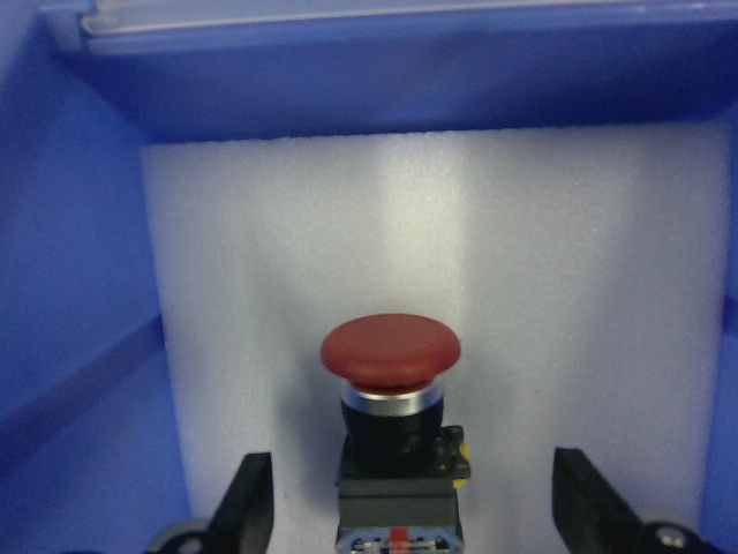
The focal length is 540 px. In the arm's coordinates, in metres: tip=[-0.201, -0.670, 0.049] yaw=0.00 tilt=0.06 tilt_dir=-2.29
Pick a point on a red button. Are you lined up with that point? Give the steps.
Red button: pixel (391, 352)
Spot straight below the gripper: (410, 470)
Offset right in the picture ≈ -0.005 m
Offset up in the picture ≈ 0.039 m
Picture right, in the arm's axes = (cos(yaw), sin(yaw)) = (cos(0.00), sin(0.00)) = (1.000, 0.000)
Picture up, in the arm's axes = (-sin(yaw), cos(yaw)) = (0.000, 1.000)
Move = offset right × picture right + offset up × picture up = -0.005 × (1.000, 0.000) + 0.039 × (0.000, 1.000) = (-0.005, 0.039) m
Goal = tip + move = (-0.201, -0.670) + (-0.005, 0.039) = (-0.206, -0.631) m
Length of the move = √((-0.005)² + 0.039²) = 0.039 m
Lined up (within 0.02 m)? 0.039 ≥ 0.02, so no
